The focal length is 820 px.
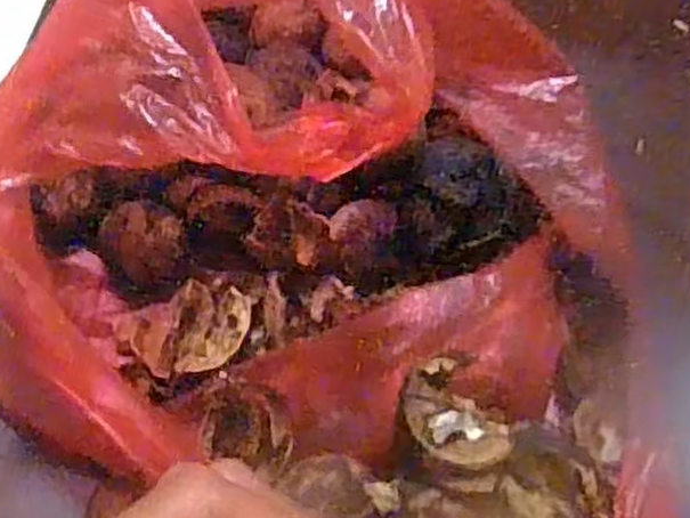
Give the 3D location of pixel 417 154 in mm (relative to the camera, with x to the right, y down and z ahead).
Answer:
(27, -41, 329)

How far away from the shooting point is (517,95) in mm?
333

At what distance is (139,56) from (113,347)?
0.419ft

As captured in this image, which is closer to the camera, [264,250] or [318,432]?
[318,432]

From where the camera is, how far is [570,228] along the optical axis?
1.071ft

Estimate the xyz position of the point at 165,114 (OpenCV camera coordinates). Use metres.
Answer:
(-0.049, -0.039, 0.219)

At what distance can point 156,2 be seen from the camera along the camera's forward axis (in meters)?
0.23

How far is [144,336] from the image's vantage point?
309mm

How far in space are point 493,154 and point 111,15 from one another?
159 mm

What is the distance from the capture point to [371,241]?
1.051ft

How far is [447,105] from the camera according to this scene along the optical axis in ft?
1.09

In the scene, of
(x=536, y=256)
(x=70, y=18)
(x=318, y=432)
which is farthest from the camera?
(x=536, y=256)

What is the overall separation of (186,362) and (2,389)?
69 millimetres

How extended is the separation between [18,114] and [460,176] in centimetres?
16.8

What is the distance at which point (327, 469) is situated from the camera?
0.27m

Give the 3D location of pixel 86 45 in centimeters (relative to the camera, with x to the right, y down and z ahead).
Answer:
(-7.5, -6.2, 22.9)

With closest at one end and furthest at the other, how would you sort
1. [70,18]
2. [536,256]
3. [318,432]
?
1. [70,18]
2. [318,432]
3. [536,256]

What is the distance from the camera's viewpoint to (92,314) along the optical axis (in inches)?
12.71

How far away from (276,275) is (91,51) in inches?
4.72

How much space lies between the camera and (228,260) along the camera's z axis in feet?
1.04

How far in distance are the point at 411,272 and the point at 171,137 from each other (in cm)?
13.0

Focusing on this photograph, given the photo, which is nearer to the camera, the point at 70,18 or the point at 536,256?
the point at 70,18
